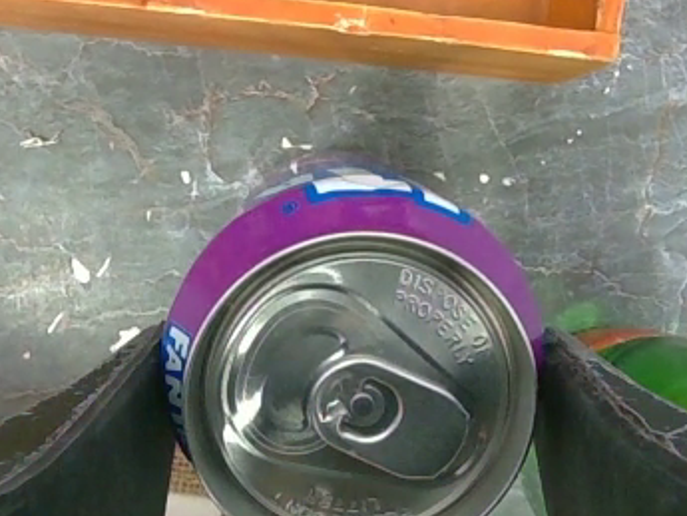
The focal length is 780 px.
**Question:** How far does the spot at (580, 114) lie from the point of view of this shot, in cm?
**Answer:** approximately 23.5 centimetres

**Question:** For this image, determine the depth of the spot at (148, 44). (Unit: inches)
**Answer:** approximately 9.0 inches

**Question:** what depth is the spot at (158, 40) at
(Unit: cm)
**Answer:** approximately 22.7 centimetres

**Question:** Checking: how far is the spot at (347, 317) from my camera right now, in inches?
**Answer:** approximately 4.7 inches

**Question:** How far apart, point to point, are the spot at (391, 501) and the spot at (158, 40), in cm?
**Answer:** approximately 15.7 centimetres

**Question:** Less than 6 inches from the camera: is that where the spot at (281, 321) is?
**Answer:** yes

